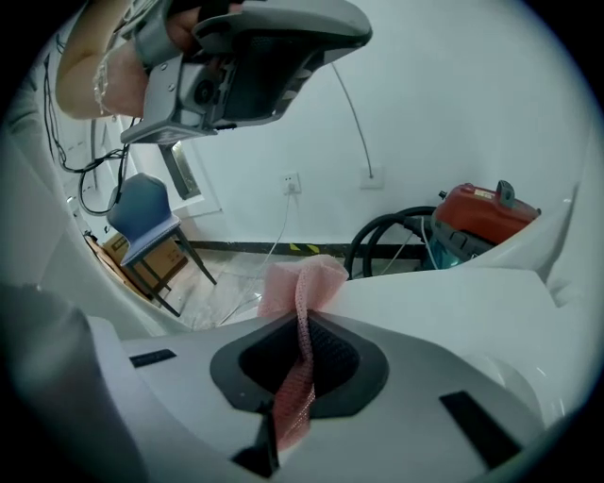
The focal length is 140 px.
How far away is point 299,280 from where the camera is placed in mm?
109

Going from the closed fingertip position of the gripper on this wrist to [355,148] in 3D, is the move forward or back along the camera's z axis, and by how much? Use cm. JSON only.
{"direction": "forward", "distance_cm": 35.3}

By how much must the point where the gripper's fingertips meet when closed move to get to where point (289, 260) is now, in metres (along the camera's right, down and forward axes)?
(-0.069, 0.063, 0.713)

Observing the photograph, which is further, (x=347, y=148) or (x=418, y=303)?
(x=347, y=148)

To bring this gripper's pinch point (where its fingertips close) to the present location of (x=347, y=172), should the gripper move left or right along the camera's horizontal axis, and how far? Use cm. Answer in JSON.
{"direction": "right", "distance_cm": 18.6}

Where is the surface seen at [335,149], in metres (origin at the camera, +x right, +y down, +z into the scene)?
(0.126, -0.349, 0.484)

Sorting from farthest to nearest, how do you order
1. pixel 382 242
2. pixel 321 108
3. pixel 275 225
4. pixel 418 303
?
pixel 275 225 → pixel 382 242 → pixel 321 108 → pixel 418 303

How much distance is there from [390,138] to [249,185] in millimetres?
657

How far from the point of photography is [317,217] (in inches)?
26.46

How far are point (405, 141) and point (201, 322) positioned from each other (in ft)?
3.926

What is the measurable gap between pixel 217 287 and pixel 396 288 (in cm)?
91.3

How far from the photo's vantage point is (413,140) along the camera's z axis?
0.369 meters

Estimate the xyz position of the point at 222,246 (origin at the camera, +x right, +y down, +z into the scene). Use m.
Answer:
(-0.631, 0.046, 1.041)

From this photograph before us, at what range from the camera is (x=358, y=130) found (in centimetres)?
42.1

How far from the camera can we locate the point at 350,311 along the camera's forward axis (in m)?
0.112

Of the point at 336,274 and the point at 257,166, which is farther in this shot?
the point at 257,166

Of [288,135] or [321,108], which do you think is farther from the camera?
[288,135]

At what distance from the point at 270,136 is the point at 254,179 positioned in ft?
0.729

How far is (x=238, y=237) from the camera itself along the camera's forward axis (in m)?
0.930

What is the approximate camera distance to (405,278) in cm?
11.3

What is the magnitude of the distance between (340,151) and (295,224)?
1.301 ft

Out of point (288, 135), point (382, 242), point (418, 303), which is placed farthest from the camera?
point (382, 242)

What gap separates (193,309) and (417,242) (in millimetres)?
1208

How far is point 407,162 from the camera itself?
1.386ft

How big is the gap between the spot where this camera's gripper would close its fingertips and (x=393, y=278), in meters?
0.093

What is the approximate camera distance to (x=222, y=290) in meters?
0.738

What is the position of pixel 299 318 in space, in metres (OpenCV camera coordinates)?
(-0.002, 0.056, 0.096)
